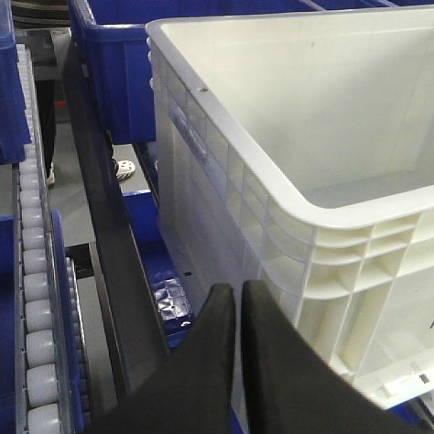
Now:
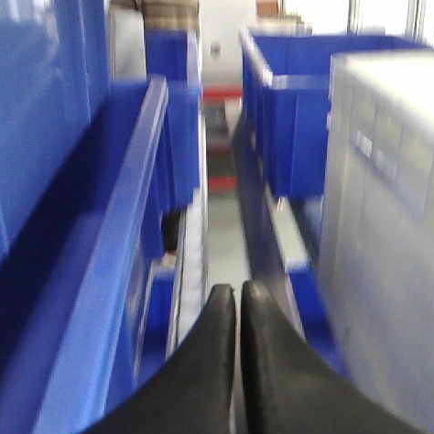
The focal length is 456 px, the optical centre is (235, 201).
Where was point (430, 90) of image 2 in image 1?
[244, 46]
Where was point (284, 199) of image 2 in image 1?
[126, 142]
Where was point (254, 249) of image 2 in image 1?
[97, 204]
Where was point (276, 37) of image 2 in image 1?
out of view
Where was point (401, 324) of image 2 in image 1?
[222, 275]
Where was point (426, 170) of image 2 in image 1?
[224, 158]
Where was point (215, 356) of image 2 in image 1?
on the gripper
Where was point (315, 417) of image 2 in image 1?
on the gripper
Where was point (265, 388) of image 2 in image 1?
on the gripper
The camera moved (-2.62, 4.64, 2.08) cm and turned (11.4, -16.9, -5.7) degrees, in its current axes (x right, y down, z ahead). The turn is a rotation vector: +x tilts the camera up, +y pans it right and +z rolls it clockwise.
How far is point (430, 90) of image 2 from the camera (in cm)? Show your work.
In image 1: (244, 46)
Lens distortion: small
Corrected for the turn = (244, 46) rotated by (-11.4, 16.9, 5.7) degrees = (391, 145)
Disparity in y = 145 - 90 = 55 px
Pixels from centre = 145 - 201 = -56 px
Depth = (focal length × move down - pixels from centre × move ahead) / disparity = (456 × 4.64 - (-56) × 2.08) / 55 = (2115.84 - (-116.48)) / 55 = 2232.32 / 55 = 40.6 cm
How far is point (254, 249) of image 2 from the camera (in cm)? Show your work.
In image 1: (97, 204)
Lens distortion: small
Corrected for the turn = (97, 204) rotated by (-11.4, 16.9, 5.7) degrees = (230, 288)
Disparity in y = 288 - 249 = 39 px
Pixels from centre = 288 - 201 = 87 px
Depth = (focal length × move down - pixels from centre × move ahead) / disparity = (456 × 4.64 - 87 × 2.08) / 39 = (2115.84 - 180.96) / 39 = 1934.88 / 39 = 49.6 cm
